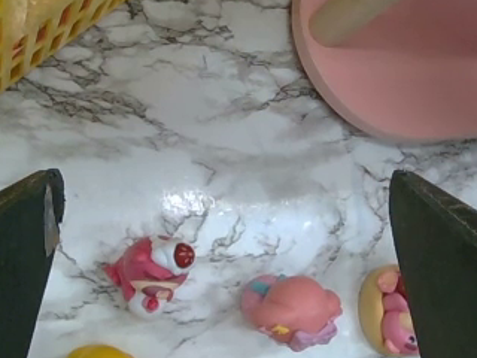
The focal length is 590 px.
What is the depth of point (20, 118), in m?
0.365
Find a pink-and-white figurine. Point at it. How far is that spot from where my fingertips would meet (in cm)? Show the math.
Where the fingertips would meet: at (223, 184), depth ≈ 14.9 cm
Pink-and-white figurine: at (149, 270), depth ≈ 31.6 cm
Forward = object depth - fingertip depth = 31.6 - 14.9 = 16.7 cm
Right of the fingertips ≈ -4.7 cm
Down from the fingertips ≈ 6.8 cm
Straight-line distance = √(forward² + right² + down²) = √(16.7² + (-4.7)² + 6.8²) = 18.6 cm
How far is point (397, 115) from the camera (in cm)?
43.8
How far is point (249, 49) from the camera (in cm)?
43.7
